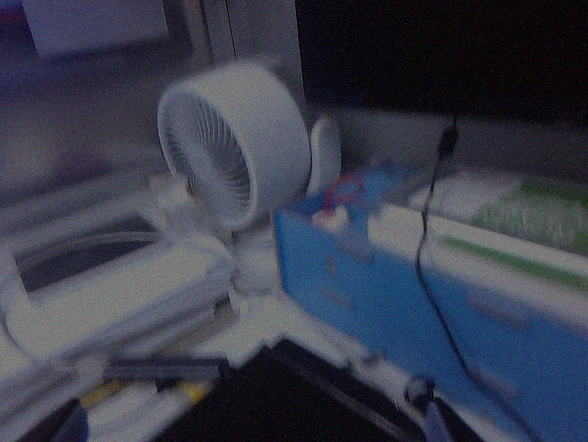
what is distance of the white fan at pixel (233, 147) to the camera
The depth is 570 mm.
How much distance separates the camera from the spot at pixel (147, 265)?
Maybe 575 mm.
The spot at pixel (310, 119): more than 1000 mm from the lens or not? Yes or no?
no
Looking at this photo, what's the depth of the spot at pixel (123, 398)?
418 mm or so.
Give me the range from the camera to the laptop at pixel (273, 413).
349 mm from the camera.
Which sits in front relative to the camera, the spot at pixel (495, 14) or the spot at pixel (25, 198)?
The spot at pixel (495, 14), by the look of it.
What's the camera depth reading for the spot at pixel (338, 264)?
About 424 mm.
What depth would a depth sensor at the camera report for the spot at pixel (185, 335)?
Its depth is about 550 mm.
